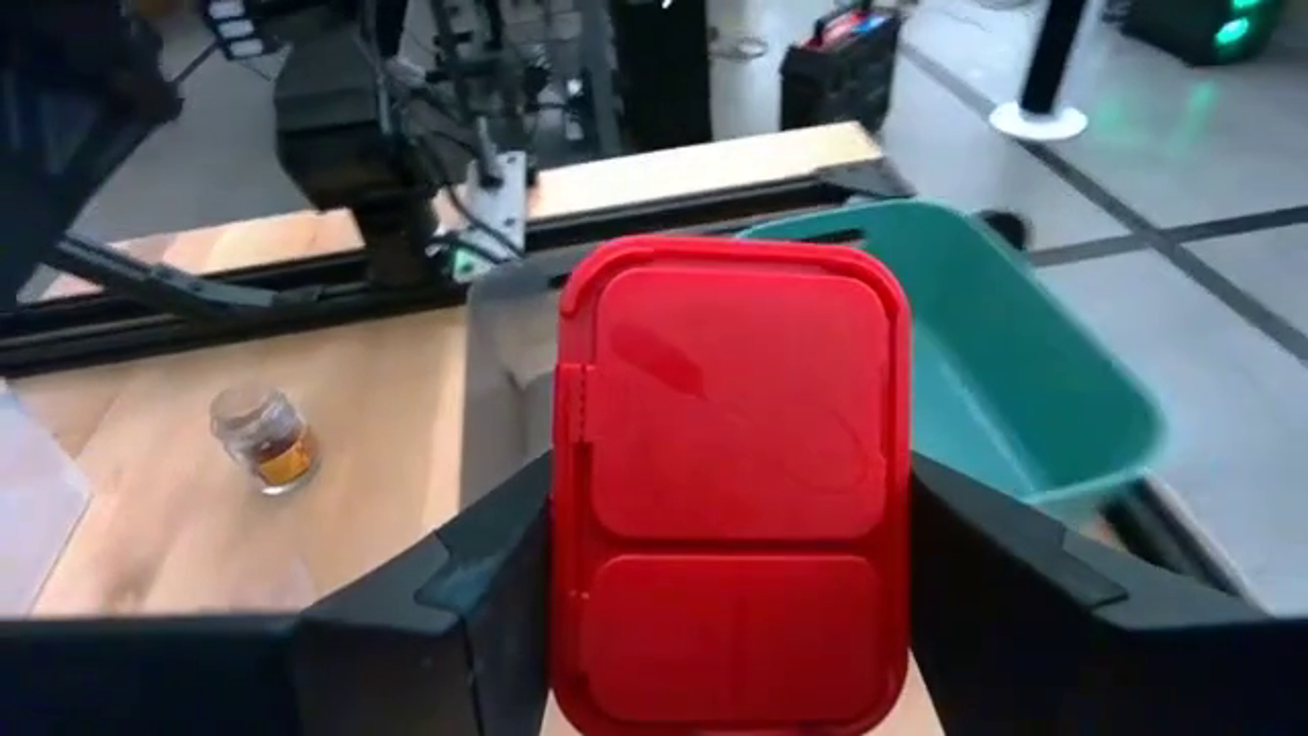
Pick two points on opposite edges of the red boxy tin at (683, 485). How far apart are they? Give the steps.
True size: about 4.7 cm
Edges: (552, 485), (908, 485)
Size in pixels = 908 - 552 = 356 px
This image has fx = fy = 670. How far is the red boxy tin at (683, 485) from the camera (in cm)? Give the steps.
Depth = focal length * true size / size in pixels = 670 * 4.7 / 356 = 8.8 cm
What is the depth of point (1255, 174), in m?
1.954
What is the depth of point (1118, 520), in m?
0.326
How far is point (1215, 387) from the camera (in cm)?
138.9
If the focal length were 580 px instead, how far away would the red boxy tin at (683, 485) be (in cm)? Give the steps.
Depth = focal length * true size / size in pixels = 580 * 4.7 / 356 = 7.7 cm
